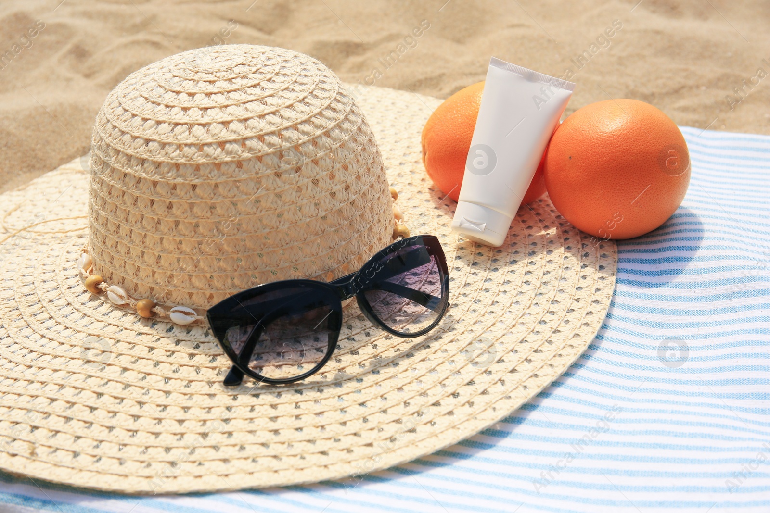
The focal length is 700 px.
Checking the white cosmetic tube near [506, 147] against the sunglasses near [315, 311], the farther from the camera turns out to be the white cosmetic tube.
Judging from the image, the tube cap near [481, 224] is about 0.04 metres long.
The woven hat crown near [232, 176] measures 0.16 metres across.
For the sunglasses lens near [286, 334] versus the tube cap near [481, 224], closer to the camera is the sunglasses lens.
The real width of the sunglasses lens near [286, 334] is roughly 0.06 metres.
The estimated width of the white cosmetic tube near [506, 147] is 0.04 metres.
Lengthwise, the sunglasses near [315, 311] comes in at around 0.13 metres.
